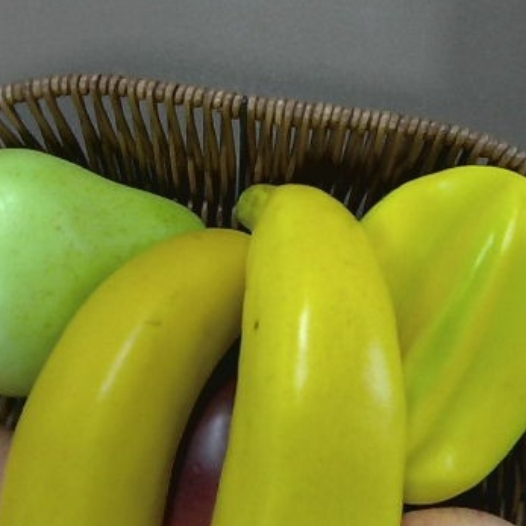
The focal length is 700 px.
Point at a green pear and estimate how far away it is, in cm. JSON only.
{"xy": [14, 231], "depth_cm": 19.6}
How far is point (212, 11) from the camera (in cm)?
27.5
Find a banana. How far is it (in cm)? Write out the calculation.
Location: (132, 360)
Edges: (43, 367), (187, 419)
Apparent size = sqrt((187 - 43)^2 + (419 - 367)^2) = 153 px
True size: about 3.9 cm
Depth = focal length * true size / apparent size = 700 * 3.9 / 153 = 17.8 cm
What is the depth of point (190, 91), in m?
0.224
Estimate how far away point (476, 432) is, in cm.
18.9
